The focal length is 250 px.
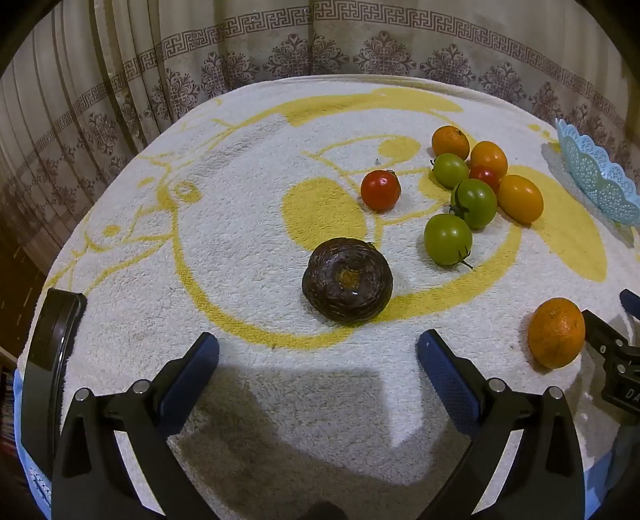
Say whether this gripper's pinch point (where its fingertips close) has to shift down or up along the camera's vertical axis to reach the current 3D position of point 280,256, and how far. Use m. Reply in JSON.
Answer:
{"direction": "up", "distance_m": 0.039}

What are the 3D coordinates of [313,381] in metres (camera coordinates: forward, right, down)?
(0.104, -0.002, 0.054)

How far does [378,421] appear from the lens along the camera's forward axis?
91 millimetres

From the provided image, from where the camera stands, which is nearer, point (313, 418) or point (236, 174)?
point (313, 418)

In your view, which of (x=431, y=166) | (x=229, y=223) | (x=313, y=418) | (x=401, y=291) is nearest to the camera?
(x=313, y=418)

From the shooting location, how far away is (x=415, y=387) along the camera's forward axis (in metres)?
0.10

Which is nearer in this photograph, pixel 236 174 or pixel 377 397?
pixel 377 397

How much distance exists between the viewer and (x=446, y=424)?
8.5 cm

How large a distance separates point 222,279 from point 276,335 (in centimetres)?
4.9

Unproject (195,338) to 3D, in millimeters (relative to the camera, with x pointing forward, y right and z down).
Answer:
(117, -66, 40)

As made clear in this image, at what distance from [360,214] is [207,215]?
0.371 feet

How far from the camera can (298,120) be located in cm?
25.2

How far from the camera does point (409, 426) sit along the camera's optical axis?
0.287 feet

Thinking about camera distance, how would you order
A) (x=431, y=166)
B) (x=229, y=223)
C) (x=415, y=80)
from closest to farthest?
(x=229, y=223) < (x=431, y=166) < (x=415, y=80)

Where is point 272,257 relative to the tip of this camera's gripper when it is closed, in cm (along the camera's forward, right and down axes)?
(1.4, -2.6, -3.9)

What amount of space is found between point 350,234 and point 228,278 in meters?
0.08

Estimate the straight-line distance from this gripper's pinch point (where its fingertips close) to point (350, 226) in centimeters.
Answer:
6.7

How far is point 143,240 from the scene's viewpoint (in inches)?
6.36

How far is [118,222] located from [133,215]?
0.02 metres

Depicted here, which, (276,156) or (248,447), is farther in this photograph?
(276,156)

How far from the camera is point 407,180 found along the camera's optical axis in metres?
0.18

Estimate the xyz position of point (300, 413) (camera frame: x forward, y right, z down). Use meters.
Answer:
(0.095, -0.008, 0.067)

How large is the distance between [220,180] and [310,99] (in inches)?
8.02

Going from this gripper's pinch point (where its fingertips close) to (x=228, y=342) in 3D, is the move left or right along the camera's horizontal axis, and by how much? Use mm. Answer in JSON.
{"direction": "left", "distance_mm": 45}

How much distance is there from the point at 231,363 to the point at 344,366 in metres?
0.06

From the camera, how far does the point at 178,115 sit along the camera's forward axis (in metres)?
0.39

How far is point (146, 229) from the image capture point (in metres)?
0.17
